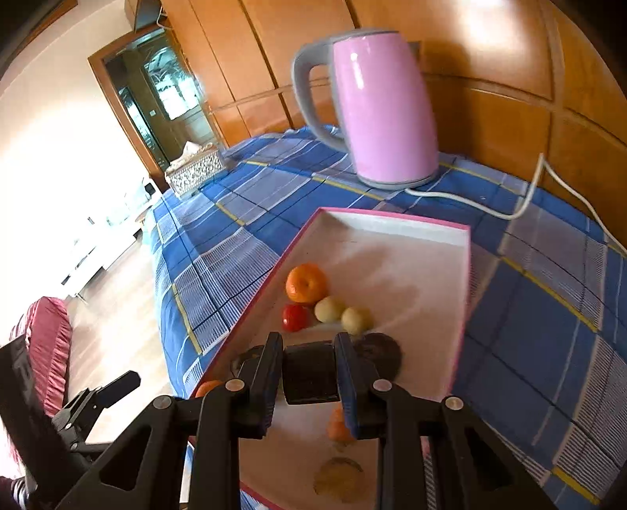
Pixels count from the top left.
Operator: I'd like the distance from the camera to the pink-rimmed tray near 392,220.
1: 540 millimeters
2: 266 millimeters
Robot: 2
Operator: Between the pink kettle near 380,105 and the pink-rimmed tray near 392,220, what's the distance?
1: 32 millimeters
2: 71 millimeters
3: 155 millimeters
Robot: 3
Operator: Depth to the surface at 113,279, please.
1: 3411 millimeters
2: 825 millimeters
3: 1678 millimeters
Robot: 3
Operator: Need the camera-distance difference: the pink kettle near 380,105 minus the surface at 312,276.
1: 42 millimeters
2: 18 millimeters
3: 27 millimeters
4: 64 millimeters
Robot: 1
Operator: How far from the camera would you say the surface at 306,464 is?
1: 262 millimeters
2: 133 millimeters
3: 34 millimeters
4: 68 millimeters
Robot: 2
Operator: What depth does the camera see the surface at 472,180 at?
1: 1057 millimeters
2: 311 millimeters
3: 468 millimeters
4: 703 millimeters
Robot: 2
Operator: what is distance of the surface at 348,180 to the camera
1: 250 millimeters
2: 400 millimeters
Robot: 2
Operator: Please report the distance between the lens and the surface at 256,310.
1: 234 millimeters
2: 490 millimeters
3: 112 millimeters
Robot: 1
